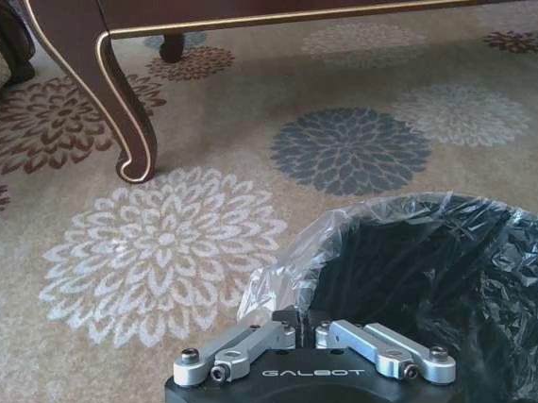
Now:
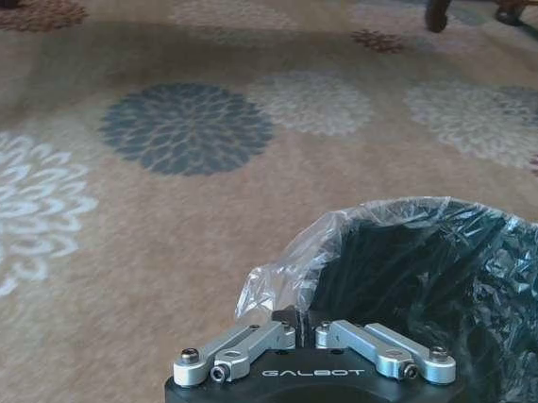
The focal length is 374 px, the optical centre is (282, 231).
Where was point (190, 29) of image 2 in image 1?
[324, 57]
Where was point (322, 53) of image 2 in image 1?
[457, 63]
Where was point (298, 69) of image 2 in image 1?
[438, 82]
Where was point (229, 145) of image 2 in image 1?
[391, 164]
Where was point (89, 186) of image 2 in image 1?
[276, 209]
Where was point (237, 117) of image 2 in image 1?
[390, 136]
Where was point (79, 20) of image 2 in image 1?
[229, 63]
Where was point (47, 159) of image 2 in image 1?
[236, 187]
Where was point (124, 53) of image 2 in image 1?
[273, 87]
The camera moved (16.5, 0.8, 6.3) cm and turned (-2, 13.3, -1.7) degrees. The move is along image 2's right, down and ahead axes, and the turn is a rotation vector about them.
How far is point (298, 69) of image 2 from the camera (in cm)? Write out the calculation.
Match in image 1: (438, 82)
Lens distortion: small
With the camera's turn undone = (438, 82) rotated by (2, -13.3, 1.7) degrees = (349, 80)
Parallax in x = 349 - 298 = 51 px
Pixels from centre = 349 - 282 = 67 px
Depth = (focal length * move right - pixels from centre * move ahead) / parallax = (374 * 16.5 - 67 * 6.3) / 51 = (6171 - 422.1) / 51 = 5748.9 / 51 = 112.7 cm
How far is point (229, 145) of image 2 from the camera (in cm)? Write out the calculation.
Match in image 1: (391, 164)
Lens distortion: small
With the camera's turn undone = (391, 164) rotated by (2, -13.3, 1.7) degrees = (304, 155)
Parallax in x = 304 - 229 = 75 px
Pixels from centre = 304 - 282 = 22 px
Depth = (focal length * move right - pixels from centre * move ahead) / parallax = (374 * 16.5 - 22 * 6.3) / 75 = (6171 - 138.6) / 75 = 6032.4 / 75 = 80.4 cm
